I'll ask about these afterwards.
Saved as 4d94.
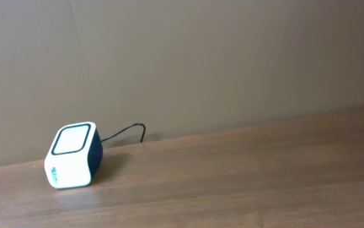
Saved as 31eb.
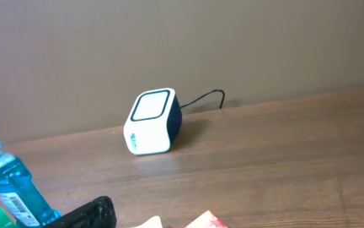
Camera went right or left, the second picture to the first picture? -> Right.
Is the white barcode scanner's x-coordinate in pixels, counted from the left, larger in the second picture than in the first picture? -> Yes.
